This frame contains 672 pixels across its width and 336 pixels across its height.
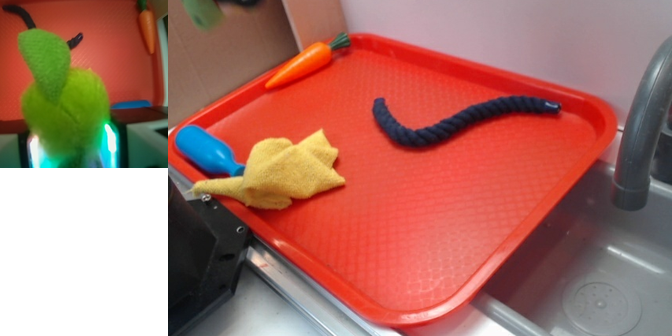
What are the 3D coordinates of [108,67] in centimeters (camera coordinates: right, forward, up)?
(5.5, 26.1, 3.6)

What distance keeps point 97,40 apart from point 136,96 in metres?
0.154

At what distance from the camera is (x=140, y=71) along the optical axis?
0.891 ft

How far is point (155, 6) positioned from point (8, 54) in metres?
0.354

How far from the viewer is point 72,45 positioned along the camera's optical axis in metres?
0.250

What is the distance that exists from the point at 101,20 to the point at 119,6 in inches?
2.33

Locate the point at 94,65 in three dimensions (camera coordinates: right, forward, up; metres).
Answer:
(0.024, 0.257, 0.040)

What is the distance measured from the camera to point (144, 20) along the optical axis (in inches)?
10.32

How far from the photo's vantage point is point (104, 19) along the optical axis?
10.34 inches

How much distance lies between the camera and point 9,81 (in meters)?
0.231

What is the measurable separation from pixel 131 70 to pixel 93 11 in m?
0.161

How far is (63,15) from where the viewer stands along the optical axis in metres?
0.251

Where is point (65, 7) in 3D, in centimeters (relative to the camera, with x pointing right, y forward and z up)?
(-4.1, 25.2, 17.3)

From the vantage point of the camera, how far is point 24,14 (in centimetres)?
23.6

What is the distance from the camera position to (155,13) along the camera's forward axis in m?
0.273

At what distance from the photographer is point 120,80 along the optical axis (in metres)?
0.264

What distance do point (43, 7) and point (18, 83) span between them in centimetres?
17.8
